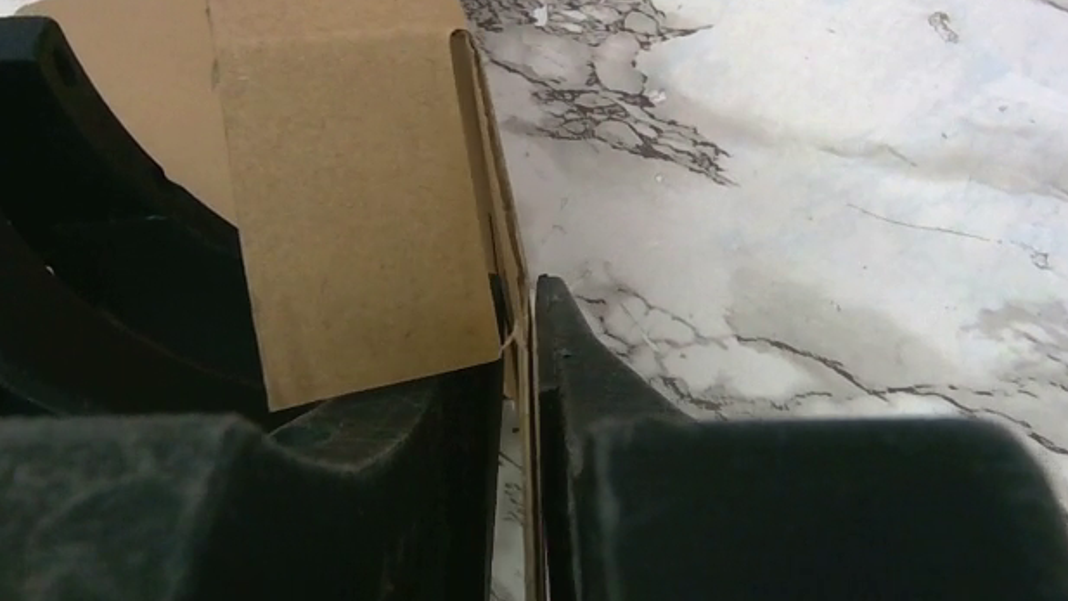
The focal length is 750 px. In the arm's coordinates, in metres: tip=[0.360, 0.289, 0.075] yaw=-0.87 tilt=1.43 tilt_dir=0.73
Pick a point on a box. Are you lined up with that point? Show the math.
Box: at (277, 54)
Going straight down, the gripper lands at: (518, 292)
Error right in the image ≈ -0.014 m
Error up in the image ≈ 0.002 m
Image right, in the arm's axes = (cos(yaw), sin(yaw)) = (cos(-0.87), sin(-0.87)) = (0.645, -0.764)
Image up, in the arm's axes = (-sin(yaw), cos(yaw)) = (0.764, 0.645)
Move = error right × image right + error up × image up = -0.014 × (0.645, -0.764) + 0.002 × (0.764, 0.645) = (-0.008, 0.012) m
New position = tip + move = (0.360, 0.289) + (-0.008, 0.012) = (0.352, 0.301) m
Distance to move = √((-0.008)² + 0.012²) = 0.014 m
Lined up (within 0.02 m)? 0.014 < 0.02, so yes
